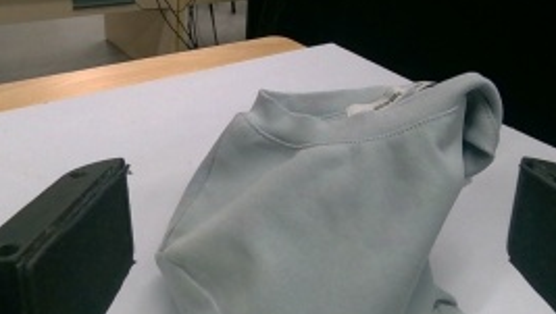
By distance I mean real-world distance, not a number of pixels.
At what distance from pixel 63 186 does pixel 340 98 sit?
19.7cm

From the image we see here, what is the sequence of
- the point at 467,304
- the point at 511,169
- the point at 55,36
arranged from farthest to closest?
the point at 55,36 → the point at 511,169 → the point at 467,304

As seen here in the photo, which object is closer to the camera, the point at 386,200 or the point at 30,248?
the point at 30,248

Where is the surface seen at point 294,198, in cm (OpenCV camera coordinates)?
(0.7, 1.8, 19.7)

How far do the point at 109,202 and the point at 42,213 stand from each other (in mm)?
14

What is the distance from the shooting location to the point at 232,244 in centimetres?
19.9

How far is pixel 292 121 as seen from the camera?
0.23m

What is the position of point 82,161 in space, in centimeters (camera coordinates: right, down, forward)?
(-15.0, 0.3, 34.4)

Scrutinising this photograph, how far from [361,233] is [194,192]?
99 millimetres

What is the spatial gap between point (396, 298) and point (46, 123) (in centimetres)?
32.6

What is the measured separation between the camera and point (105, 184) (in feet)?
0.28

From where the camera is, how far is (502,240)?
1.105 feet

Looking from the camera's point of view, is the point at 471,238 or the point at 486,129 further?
the point at 471,238

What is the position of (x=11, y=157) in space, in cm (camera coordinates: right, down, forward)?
(-20.1, 0.0, 33.7)

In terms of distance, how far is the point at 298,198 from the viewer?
0.645ft

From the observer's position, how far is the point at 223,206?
0.724ft

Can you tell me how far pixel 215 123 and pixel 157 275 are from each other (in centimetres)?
18.6

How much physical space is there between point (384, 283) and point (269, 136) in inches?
3.54

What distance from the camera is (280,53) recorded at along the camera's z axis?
59.4 centimetres

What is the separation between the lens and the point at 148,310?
245 mm

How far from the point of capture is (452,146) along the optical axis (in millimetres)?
194

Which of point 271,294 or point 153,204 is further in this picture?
point 153,204

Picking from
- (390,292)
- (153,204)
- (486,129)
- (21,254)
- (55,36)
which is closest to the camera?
(21,254)
